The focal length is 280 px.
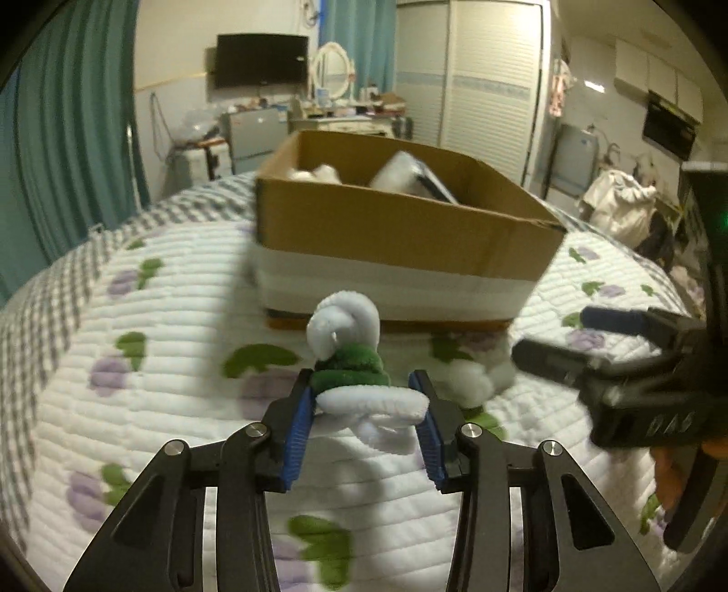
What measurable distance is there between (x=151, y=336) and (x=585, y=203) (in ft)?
6.137

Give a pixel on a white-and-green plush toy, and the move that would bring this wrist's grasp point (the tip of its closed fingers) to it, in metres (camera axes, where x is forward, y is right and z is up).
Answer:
[351, 360], offset (-0.023, -0.004, 0.014)

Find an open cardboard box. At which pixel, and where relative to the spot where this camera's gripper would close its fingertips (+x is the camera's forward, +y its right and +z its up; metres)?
(401,232), offset (0.015, 0.022, 0.074)

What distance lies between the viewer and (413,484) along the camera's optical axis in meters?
0.127

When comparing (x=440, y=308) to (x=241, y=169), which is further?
(x=241, y=169)

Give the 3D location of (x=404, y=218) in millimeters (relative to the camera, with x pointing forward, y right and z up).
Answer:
(140, 22, 45)

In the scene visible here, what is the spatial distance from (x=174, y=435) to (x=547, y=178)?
3437 millimetres

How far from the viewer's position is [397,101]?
189.0 cm

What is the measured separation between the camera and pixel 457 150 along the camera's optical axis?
205.3cm

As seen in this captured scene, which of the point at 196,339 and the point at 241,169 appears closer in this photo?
the point at 196,339

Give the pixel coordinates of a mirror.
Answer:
[337, 87]

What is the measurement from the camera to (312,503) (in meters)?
0.117

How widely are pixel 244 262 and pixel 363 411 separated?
202 millimetres

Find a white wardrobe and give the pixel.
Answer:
(492, 78)

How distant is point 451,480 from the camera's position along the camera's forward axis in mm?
61

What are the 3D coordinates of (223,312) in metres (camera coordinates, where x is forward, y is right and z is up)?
(0.198, -0.105, -0.004)

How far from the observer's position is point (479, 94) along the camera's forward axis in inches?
63.59

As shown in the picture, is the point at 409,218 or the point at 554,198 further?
the point at 554,198

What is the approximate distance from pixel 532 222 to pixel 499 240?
0.089 ft

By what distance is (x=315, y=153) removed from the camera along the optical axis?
0.877 feet

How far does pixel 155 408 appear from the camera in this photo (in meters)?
0.137
